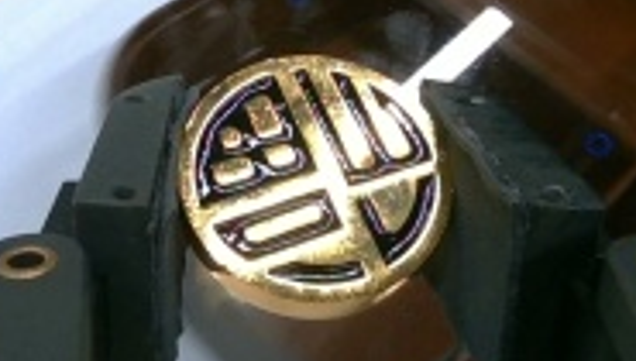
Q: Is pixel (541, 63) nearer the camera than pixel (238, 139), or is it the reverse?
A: Going with pixel (238, 139).
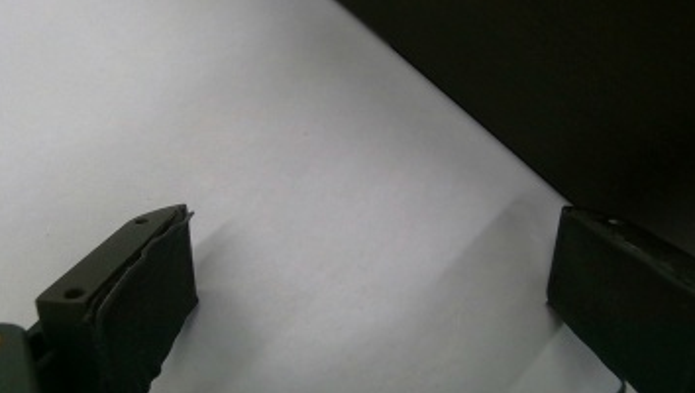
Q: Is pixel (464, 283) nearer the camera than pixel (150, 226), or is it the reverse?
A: Going with pixel (150, 226).
